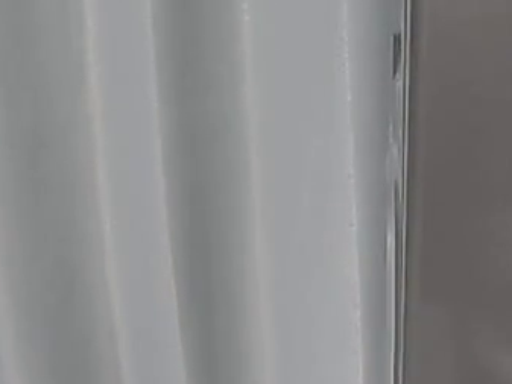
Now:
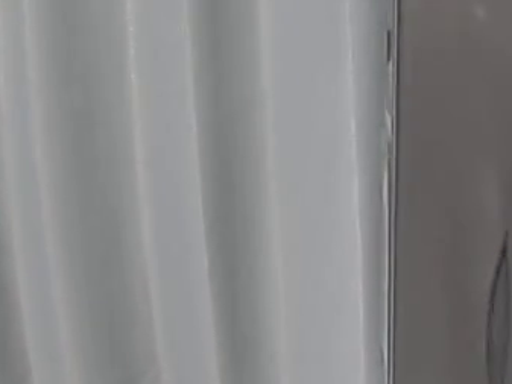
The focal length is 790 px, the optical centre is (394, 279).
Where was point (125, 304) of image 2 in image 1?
[88, 350]
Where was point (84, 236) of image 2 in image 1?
[38, 273]
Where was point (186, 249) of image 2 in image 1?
[156, 290]
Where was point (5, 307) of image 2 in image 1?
out of view
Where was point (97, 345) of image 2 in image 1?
out of view
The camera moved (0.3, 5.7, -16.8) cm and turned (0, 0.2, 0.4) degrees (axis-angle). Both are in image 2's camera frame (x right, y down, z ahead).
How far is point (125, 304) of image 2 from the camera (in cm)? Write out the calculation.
Match in image 1: (88, 350)
Lens distortion: too large to triangulate
Estimated depth ~ 115.2 cm
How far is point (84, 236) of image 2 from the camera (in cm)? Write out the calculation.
Match in image 1: (38, 273)
Lens distortion: too large to triangulate
Estimated depth ~ 108.4 cm
